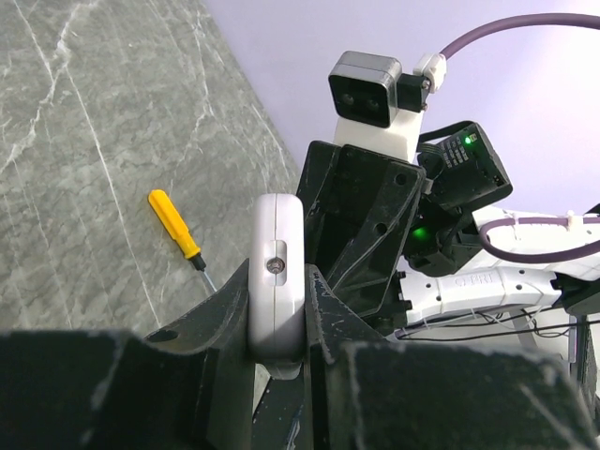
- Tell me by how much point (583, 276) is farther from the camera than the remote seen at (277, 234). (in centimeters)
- 30.8 centimetres
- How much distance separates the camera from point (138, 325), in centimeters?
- 33.4 centimetres
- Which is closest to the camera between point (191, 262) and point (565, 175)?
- Point (191, 262)
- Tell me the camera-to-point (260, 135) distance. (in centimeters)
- 66.5 centimetres
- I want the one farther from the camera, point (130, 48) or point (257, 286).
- Point (130, 48)
